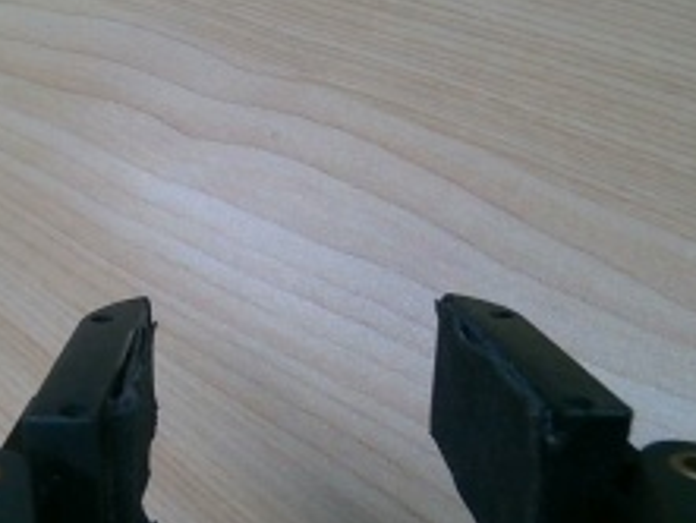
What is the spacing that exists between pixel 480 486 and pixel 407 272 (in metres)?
0.077

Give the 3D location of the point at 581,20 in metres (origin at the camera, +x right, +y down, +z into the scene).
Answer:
(0.062, -0.065, 0.201)

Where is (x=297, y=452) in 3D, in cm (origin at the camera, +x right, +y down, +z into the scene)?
(-1.1, 4.0, 14.0)

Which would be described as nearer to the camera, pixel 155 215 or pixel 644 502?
pixel 644 502

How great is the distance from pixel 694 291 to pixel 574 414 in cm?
9.8

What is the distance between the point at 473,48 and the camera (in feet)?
0.650

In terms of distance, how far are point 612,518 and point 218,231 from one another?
0.386ft

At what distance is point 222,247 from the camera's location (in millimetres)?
167

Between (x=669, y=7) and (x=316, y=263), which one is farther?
(x=669, y=7)

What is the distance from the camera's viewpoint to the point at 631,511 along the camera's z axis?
0.233 feet

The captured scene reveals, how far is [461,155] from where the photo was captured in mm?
179

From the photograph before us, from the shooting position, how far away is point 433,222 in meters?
0.169

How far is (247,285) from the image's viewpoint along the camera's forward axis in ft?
0.530

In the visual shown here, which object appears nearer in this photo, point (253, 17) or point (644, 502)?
point (644, 502)

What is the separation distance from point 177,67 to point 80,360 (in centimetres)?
14.3

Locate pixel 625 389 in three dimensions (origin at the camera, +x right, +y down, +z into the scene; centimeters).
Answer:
(5.5, 2.6, 14.6)

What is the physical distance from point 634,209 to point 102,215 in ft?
0.423

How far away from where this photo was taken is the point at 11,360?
15.2 cm

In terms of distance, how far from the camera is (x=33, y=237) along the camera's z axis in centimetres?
17.1

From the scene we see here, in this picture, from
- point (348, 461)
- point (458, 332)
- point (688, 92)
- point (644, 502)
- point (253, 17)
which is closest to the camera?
point (644, 502)

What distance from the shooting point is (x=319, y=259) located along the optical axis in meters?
0.165

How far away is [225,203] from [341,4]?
78mm

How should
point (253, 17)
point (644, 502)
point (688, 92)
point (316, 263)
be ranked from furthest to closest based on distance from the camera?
1. point (253, 17)
2. point (688, 92)
3. point (316, 263)
4. point (644, 502)
